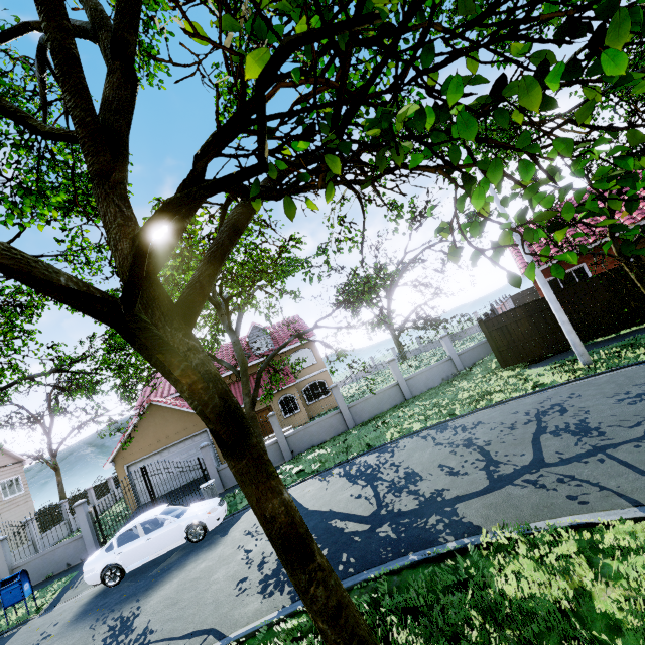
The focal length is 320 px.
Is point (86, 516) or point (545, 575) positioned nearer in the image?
point (545, 575)

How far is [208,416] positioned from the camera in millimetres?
3375

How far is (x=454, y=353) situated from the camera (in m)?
19.2

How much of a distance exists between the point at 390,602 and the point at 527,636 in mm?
1931

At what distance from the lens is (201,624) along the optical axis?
6.39 meters

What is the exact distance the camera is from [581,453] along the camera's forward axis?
6.45 metres

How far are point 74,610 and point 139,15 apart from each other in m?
14.9

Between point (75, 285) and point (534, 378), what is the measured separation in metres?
14.1

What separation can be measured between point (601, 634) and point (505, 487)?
328 cm

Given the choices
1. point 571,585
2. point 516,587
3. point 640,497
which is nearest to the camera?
point 571,585

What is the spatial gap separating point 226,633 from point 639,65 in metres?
20.3

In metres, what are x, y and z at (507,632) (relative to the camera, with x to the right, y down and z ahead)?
(2.00, 3.35, 3.48)

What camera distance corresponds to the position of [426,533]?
6105mm

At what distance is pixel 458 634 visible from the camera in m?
3.95

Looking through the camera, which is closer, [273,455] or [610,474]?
[610,474]

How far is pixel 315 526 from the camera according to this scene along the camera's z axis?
8.30 metres

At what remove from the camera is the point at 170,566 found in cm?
988

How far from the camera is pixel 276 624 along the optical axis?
18.1 ft

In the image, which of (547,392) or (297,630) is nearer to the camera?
(297,630)

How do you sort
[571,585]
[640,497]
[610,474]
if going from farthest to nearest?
[610,474] → [640,497] → [571,585]

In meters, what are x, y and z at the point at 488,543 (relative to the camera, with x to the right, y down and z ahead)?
(2.65, 3.54, 5.16)

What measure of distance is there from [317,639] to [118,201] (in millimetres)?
6490

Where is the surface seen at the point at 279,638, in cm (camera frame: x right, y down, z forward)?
(-68, 499, 509)
